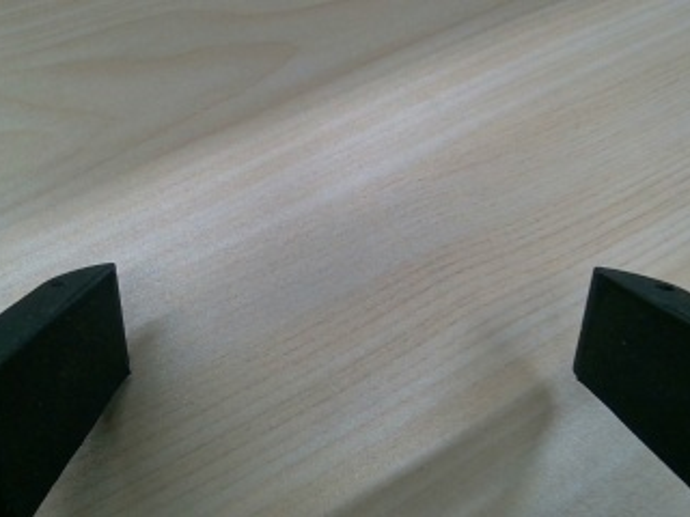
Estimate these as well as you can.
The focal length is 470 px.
Query: Tell me: the surface at (x=550, y=117) or the surface at (x=462, y=403), which is nearer the camera?
Result: the surface at (x=462, y=403)
Query: Let me know the depth of the surface at (x=320, y=390). Measure in centimetres.
Result: 13.6 cm
Query: In this image, which is closer: the surface at (x=277, y=37) or the surface at (x=285, y=291)?
Result: the surface at (x=285, y=291)
